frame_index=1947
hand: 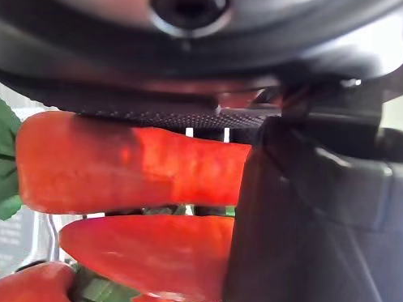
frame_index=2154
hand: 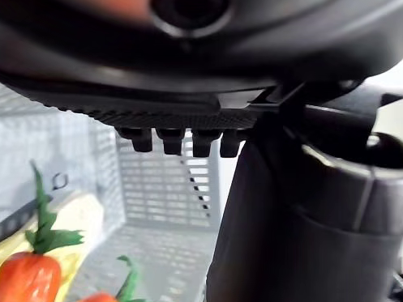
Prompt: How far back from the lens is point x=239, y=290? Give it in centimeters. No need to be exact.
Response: That's 6 cm.

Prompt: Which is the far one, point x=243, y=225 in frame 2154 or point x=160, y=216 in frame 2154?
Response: Point x=160, y=216 in frame 2154 is more distant.

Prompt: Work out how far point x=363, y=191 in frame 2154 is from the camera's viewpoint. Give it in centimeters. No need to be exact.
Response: Somewhere near 5 cm.

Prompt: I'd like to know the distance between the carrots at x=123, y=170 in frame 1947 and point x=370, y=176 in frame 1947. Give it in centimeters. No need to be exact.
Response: 6 cm

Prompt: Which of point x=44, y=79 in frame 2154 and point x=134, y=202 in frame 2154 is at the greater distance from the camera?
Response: Point x=134, y=202 in frame 2154 is deeper.

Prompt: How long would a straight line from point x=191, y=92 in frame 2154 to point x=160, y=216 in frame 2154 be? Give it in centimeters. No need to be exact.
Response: 34 cm

